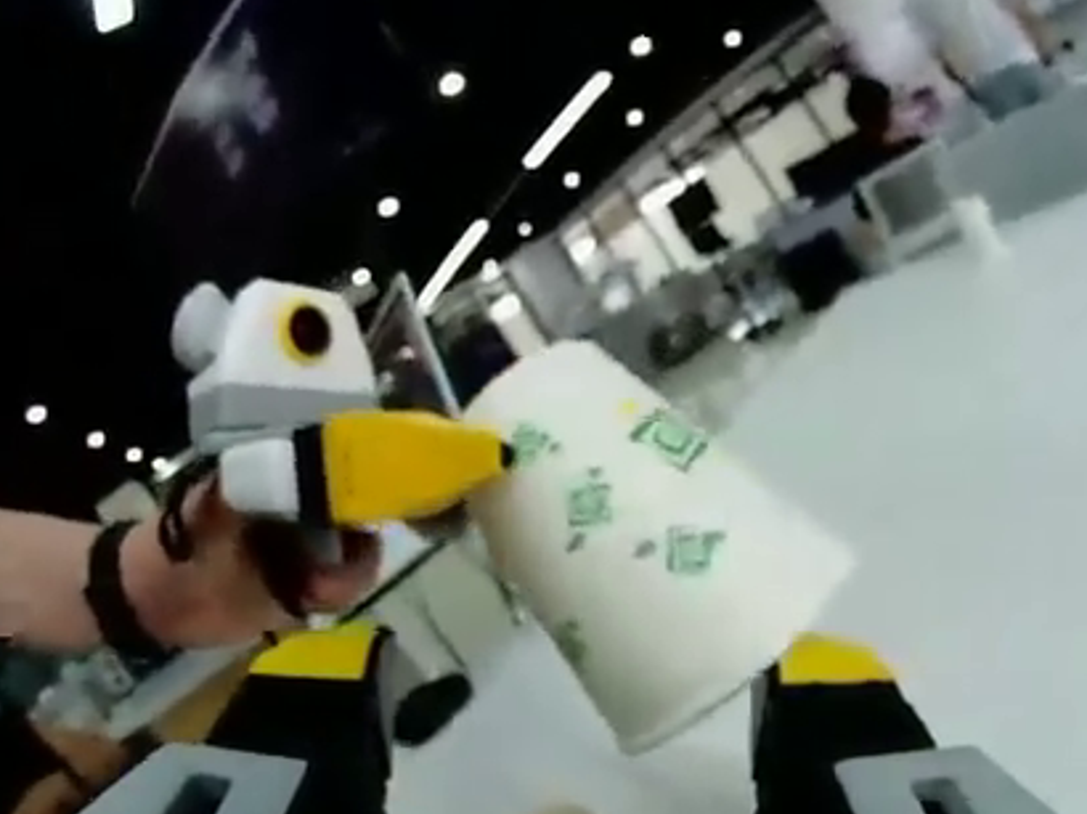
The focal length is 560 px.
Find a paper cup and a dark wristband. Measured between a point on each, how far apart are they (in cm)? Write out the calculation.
Paper cup: at (664, 568), depth: about 10.5 cm
Dark wristband: at (128, 640), depth: about 19.6 cm
Offset in the image plane: about 25.6 cm
Depth offset = 19.6 - 10.5 = 9.1 cm
Distance = sqrt(offset in the image plane^2 + depth offset^2) = sqrt(25.6^2 + 9.1^2) = 27.2 cm
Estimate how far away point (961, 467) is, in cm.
35.5
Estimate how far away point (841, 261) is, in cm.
389.6
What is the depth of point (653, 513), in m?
0.110
